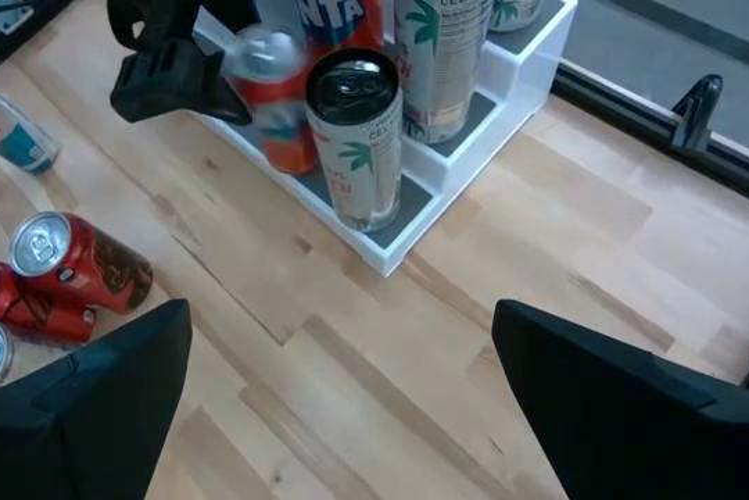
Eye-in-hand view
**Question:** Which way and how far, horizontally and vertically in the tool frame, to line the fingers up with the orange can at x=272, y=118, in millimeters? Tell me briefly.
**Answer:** The gripper should go 41 mm left and 27 mm up.

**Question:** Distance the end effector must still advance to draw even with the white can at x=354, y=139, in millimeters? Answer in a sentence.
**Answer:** Only counting the approach direction, the white can at x=354, y=139 is forward of the fingertip plane by 168 mm.

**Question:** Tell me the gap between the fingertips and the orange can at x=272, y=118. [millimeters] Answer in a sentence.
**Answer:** The gap between the jaw tips and the orange can at x=272, y=118 is about 261 mm.

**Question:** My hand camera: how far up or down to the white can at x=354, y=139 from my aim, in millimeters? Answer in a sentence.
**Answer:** Looking through the wrist camera, the vertical separation between the gripper's forward line and the white can at x=354, y=139 is 22 mm up.

